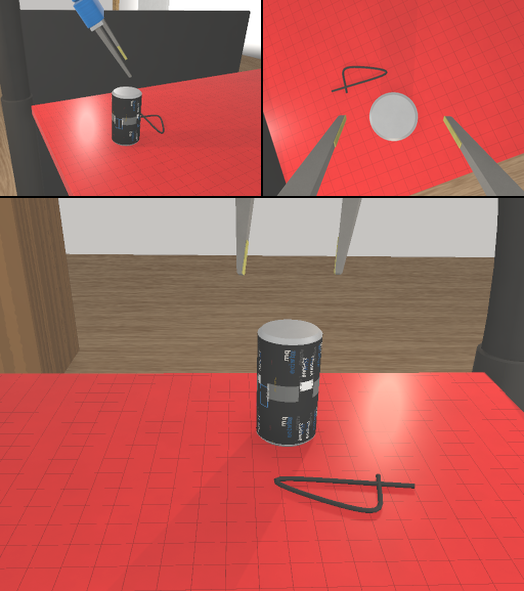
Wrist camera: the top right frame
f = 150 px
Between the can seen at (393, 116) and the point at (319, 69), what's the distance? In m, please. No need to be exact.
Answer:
around 0.24 metres
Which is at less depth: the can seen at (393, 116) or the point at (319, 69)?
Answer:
the can seen at (393, 116)
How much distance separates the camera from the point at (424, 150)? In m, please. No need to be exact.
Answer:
around 0.31 metres
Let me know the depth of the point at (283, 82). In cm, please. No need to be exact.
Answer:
around 34 centimetres
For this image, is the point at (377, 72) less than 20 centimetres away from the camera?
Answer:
nope
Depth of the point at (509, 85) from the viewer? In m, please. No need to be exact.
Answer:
around 0.31 metres
